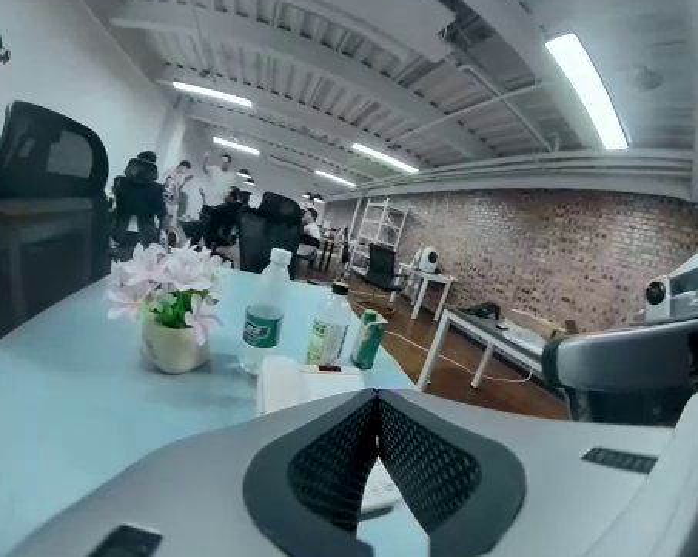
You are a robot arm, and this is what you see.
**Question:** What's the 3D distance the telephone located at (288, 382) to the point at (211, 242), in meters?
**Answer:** 3.90 m.

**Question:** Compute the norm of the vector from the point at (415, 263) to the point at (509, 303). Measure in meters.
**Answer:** 1.61 m.

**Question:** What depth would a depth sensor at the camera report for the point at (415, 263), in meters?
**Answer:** 3.76 m.

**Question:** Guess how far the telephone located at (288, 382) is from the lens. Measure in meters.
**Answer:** 0.29 m.

